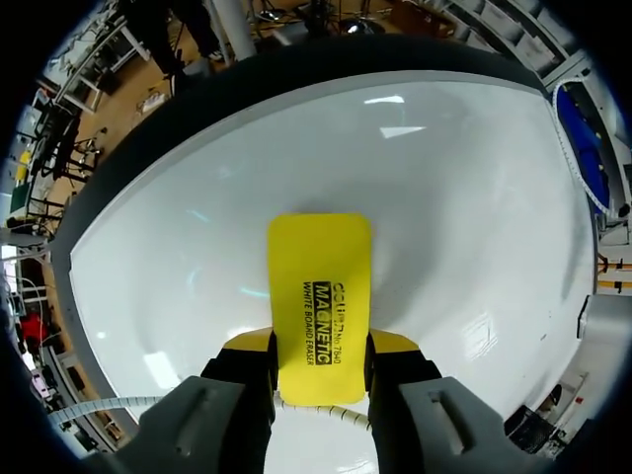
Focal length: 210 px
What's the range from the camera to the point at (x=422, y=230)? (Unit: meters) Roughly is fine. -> 0.12
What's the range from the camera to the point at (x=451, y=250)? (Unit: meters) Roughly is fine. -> 0.12
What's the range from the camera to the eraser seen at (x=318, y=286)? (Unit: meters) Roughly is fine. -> 0.09
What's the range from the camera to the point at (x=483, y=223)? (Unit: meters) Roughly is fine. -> 0.12
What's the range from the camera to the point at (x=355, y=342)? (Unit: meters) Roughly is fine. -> 0.09
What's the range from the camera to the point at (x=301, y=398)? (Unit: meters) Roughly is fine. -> 0.09
